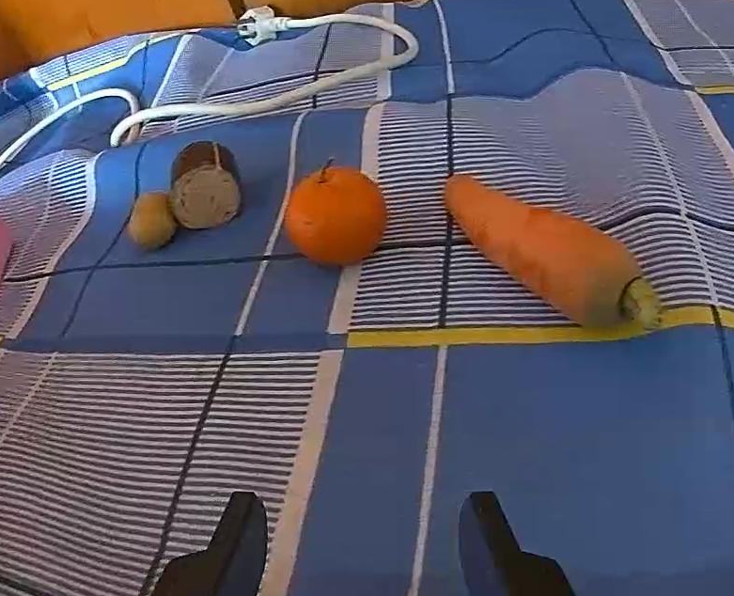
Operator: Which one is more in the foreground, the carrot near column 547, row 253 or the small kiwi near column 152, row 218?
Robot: The carrot.
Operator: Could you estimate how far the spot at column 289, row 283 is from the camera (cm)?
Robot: About 22.7 cm.
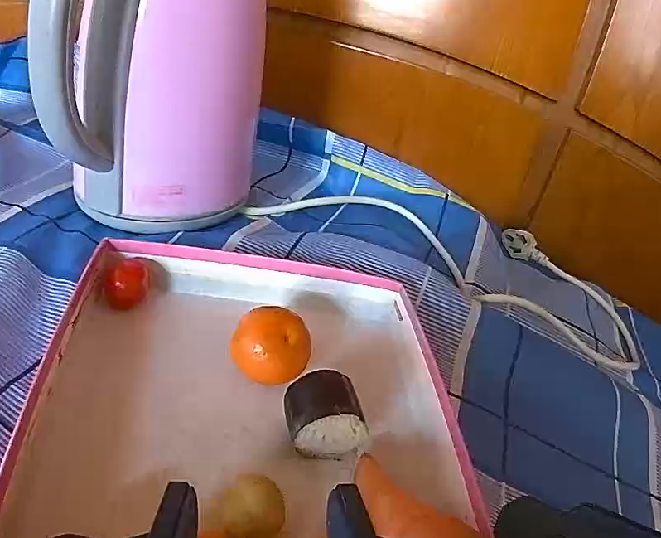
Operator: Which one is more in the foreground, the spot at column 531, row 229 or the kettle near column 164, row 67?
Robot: The kettle near column 164, row 67.
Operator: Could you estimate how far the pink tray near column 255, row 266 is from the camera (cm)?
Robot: About 30.0 cm.
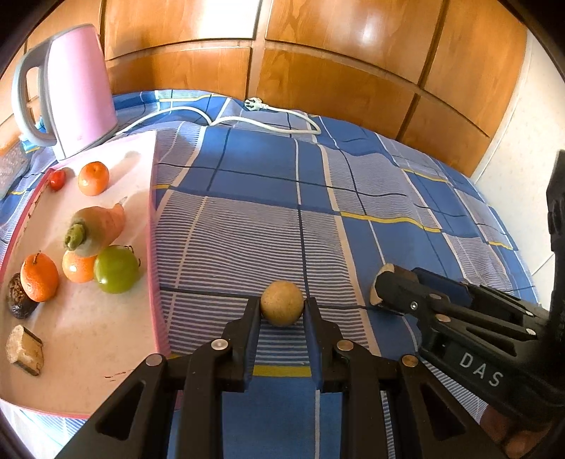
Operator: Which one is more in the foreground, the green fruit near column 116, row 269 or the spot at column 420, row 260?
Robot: The green fruit near column 116, row 269.
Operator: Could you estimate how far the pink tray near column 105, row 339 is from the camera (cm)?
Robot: About 9.7 cm.
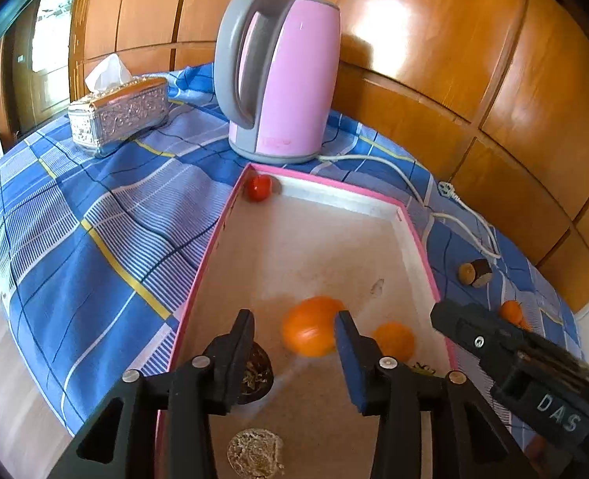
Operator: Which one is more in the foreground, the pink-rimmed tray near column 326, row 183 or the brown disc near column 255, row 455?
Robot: The brown disc.
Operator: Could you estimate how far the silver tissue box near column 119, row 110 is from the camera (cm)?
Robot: About 25.7 cm.
